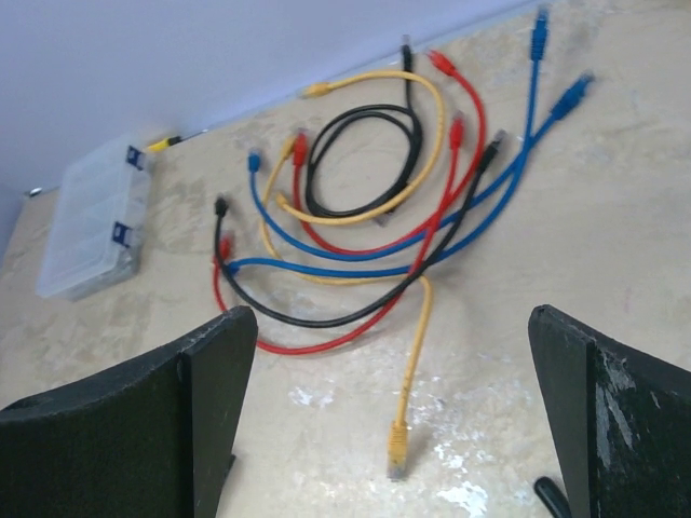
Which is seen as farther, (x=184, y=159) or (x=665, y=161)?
(x=184, y=159)

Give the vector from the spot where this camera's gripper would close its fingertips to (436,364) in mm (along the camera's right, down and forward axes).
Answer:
(54, 51, 199)

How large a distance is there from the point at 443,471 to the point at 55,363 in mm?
516

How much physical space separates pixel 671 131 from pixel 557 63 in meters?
0.118

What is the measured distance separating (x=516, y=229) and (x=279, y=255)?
230mm

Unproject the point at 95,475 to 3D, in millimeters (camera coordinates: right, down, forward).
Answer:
(-37, 32, 73)

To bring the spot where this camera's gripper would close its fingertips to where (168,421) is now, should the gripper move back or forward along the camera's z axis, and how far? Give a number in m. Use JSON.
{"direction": "back", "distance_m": 0.052}

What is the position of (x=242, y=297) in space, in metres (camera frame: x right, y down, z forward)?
(-0.099, 0.038, 0.473)

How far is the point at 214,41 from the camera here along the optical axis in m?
0.543

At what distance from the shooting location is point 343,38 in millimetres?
521

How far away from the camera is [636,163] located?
1.051 feet

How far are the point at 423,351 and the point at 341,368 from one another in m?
0.074

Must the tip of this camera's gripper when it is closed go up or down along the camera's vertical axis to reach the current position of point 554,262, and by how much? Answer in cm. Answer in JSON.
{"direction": "up", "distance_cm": 2.5}

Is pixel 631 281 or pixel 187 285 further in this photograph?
pixel 187 285

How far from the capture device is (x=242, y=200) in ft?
1.778

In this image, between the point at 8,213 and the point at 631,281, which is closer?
the point at 631,281

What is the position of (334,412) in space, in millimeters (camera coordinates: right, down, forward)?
(-8, 123, 377)

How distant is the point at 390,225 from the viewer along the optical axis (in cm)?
41.7

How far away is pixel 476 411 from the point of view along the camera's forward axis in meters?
0.316

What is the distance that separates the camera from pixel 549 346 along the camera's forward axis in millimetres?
125

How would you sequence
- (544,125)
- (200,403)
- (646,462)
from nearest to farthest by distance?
(646,462), (200,403), (544,125)

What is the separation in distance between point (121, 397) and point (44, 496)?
0.062ft

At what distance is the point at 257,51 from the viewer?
0.551m

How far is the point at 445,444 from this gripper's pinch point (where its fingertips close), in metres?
0.208

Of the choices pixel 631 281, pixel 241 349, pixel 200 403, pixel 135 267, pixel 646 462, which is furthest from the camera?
pixel 135 267

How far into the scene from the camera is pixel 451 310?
356mm

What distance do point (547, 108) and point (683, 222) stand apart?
146 millimetres
